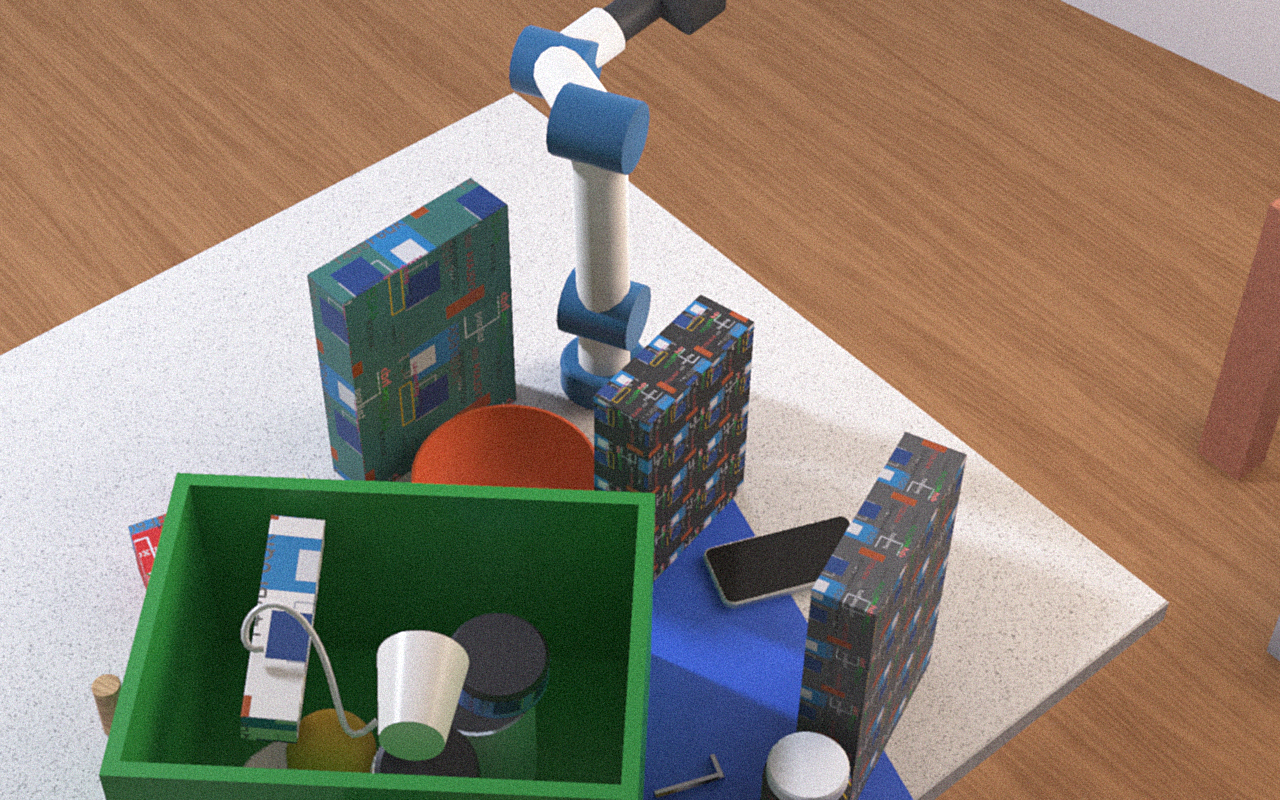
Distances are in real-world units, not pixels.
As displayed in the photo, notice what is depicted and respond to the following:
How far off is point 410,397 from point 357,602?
0.227 m

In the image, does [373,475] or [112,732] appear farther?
[373,475]

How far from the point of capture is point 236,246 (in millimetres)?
2347

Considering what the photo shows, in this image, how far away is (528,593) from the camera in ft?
6.252

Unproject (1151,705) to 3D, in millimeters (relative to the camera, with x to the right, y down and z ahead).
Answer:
(700, 418, 3000)

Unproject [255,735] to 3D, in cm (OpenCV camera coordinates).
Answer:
(-30.3, 26.5, 172.9)

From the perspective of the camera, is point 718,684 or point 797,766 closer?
point 797,766

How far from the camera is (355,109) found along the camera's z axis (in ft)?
12.671

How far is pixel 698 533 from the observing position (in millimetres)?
2074

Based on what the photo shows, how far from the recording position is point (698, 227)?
144.07 inches

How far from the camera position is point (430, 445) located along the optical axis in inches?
82.12

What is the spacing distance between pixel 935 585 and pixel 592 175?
0.476 metres

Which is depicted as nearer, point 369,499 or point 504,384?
point 369,499

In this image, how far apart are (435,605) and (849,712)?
1.285 ft

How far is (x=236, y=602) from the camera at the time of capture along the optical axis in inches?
76.16

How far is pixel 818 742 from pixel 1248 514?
1.682 metres

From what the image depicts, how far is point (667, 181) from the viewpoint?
3739mm
